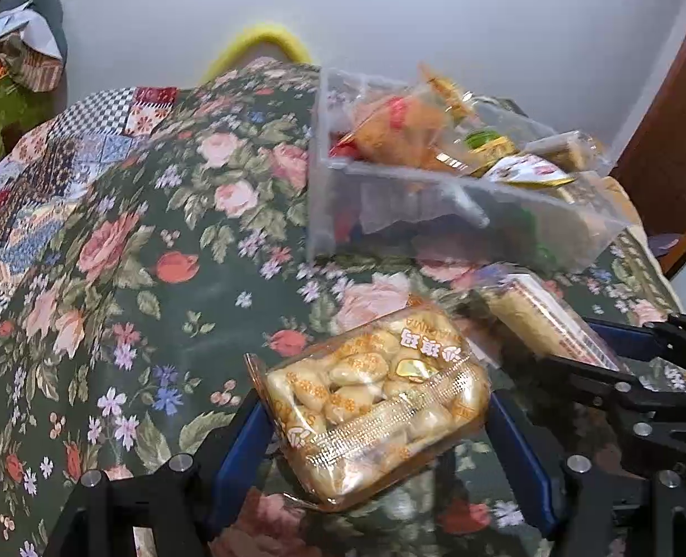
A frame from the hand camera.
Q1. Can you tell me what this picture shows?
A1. A gripper is around a clear-wrapped snack on a dark floral cloth, with a clear plastic bin of other packaged snacks behind it.

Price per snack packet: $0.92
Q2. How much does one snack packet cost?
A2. One snack packet costs $0.92.

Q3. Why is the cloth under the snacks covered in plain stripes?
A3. It isn't striped; the cloth has a pattern of flowers and leaves.

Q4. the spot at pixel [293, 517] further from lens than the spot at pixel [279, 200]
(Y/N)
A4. N.

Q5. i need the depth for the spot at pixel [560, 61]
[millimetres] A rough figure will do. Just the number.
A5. 1188

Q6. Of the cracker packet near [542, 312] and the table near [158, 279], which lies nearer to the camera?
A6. cracker packet

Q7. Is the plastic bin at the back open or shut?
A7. Open at the top

